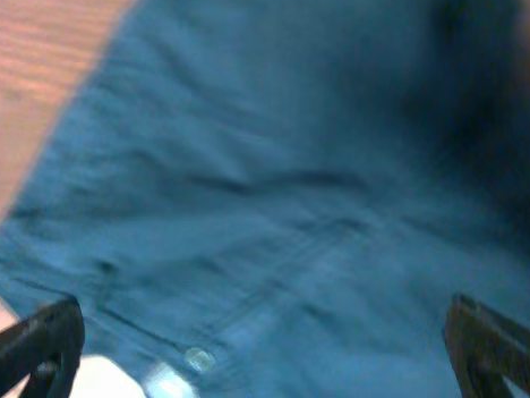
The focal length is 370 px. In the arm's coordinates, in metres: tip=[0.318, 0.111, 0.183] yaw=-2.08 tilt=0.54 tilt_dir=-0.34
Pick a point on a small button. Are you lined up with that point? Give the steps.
Small button: pixel (199, 358)
Where the gripper would land: (286, 263)
Offset right in the picture ≈ -0.068 m
Offset up in the picture ≈ -0.076 m
Picture right, in the arm's axes = (cos(yaw), sin(yaw)) = (cos(-2.08), sin(-2.08)) = (-0.487, -0.873)
Picture up, in the arm's axes = (-sin(yaw), cos(yaw)) = (0.873, -0.487)
Move = offset right × picture right + offset up × picture up = -0.068 × (-0.487, -0.873) + (-0.076) × (0.873, -0.487) = (-0.033, 0.096) m
New position = tip + move = (0.318, 0.111) + (-0.033, 0.096) = (0.285, 0.207) m
Distance to move = √((-0.033)² + 0.096²) = 0.102 m
Lined up (within 0.02 m)? 0.102 ≥ 0.02, so no
